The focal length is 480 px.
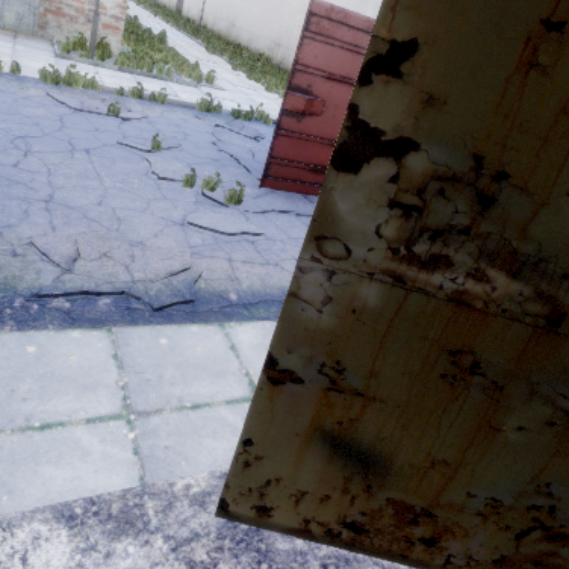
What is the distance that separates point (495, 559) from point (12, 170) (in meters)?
6.61

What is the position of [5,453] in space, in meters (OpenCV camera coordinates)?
(-1.66, 0.98, 3.08)

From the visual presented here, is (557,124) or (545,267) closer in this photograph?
(557,124)

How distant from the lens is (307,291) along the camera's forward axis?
1951mm

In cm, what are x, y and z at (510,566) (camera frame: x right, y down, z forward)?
(117, 143, 262)

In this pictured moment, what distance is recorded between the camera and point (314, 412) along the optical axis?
2.25 m

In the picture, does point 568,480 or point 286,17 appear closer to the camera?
point 568,480

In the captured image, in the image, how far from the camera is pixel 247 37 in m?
30.3

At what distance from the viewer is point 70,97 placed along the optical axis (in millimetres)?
9987

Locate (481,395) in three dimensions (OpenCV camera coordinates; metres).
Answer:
(0.85, 0.46, 2.12)

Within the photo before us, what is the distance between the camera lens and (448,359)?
2.05 meters

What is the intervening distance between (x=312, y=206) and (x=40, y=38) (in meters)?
12.3

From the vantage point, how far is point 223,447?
3542 mm

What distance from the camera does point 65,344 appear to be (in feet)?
13.0

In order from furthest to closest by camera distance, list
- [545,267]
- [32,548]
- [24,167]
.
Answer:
[24,167] → [32,548] → [545,267]

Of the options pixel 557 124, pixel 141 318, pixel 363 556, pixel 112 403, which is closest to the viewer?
pixel 557 124

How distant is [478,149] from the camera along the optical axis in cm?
162

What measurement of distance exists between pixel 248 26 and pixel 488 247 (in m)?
33.1

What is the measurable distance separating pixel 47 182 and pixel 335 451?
18.3ft

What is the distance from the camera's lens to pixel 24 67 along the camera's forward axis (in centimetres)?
1112

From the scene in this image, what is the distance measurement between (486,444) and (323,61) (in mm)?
6644

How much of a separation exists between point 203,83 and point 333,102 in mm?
9670

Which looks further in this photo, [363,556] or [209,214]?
[209,214]
